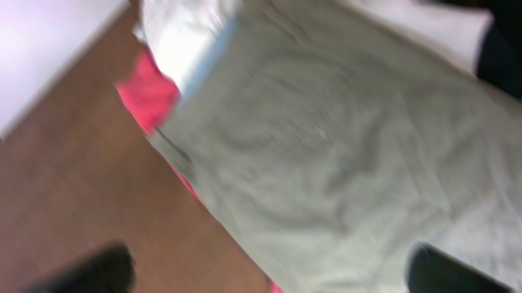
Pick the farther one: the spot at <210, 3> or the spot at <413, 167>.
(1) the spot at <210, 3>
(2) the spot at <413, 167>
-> 1
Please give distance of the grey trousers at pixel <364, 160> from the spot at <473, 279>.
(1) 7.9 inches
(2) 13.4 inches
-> 1
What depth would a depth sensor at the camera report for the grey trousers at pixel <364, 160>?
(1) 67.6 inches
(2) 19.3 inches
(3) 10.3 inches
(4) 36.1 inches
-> 3
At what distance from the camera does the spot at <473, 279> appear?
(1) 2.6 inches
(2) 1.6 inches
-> 1
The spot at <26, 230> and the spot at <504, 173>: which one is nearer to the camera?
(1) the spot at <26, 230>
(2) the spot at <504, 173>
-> 2
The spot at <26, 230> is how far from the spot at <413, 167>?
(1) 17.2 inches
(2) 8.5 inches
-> 1
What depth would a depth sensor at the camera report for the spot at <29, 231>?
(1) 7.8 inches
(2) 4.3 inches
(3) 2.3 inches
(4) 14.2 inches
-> 4
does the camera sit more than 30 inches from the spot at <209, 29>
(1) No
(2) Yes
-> 1
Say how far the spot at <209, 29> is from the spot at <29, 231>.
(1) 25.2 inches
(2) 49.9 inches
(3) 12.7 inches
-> 3
